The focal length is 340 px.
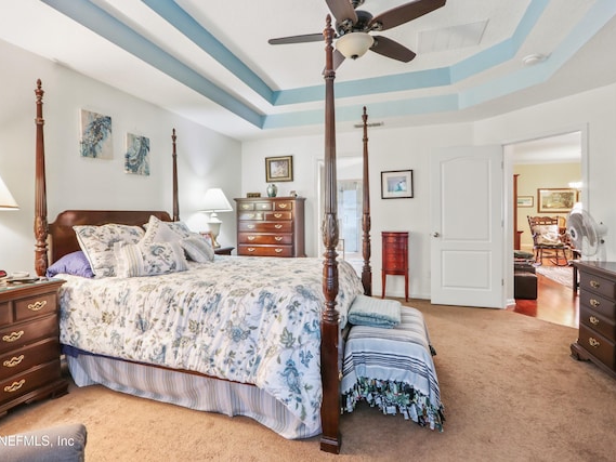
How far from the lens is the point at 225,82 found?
364 centimetres

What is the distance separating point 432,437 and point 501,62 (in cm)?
326

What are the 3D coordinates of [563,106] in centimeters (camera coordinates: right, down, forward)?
(271, -132, 369)

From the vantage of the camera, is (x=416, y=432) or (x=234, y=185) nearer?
(x=416, y=432)

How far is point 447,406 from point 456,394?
0.60 ft

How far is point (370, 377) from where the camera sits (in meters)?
2.06

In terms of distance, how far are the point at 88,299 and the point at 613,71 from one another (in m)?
4.53

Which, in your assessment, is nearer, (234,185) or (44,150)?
(44,150)

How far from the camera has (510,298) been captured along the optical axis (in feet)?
15.0

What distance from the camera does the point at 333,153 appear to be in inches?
71.5

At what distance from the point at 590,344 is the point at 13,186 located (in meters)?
4.53

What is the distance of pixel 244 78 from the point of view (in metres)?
3.60

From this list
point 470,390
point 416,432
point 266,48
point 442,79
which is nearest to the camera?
point 416,432

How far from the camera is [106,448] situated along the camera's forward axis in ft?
5.80

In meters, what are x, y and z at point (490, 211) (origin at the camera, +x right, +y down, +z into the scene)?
(2.30, -0.25, 4.37)

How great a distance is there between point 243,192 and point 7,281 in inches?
146

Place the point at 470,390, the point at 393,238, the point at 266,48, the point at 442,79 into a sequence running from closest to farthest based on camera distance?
the point at 470,390
the point at 266,48
the point at 442,79
the point at 393,238

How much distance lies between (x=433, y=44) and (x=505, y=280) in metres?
2.94

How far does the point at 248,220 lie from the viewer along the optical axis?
495 cm

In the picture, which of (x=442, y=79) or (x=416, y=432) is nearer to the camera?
(x=416, y=432)

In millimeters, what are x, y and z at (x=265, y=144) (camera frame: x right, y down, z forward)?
(-683, -1391, 5487)

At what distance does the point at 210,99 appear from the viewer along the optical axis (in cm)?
359

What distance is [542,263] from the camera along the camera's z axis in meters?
7.71
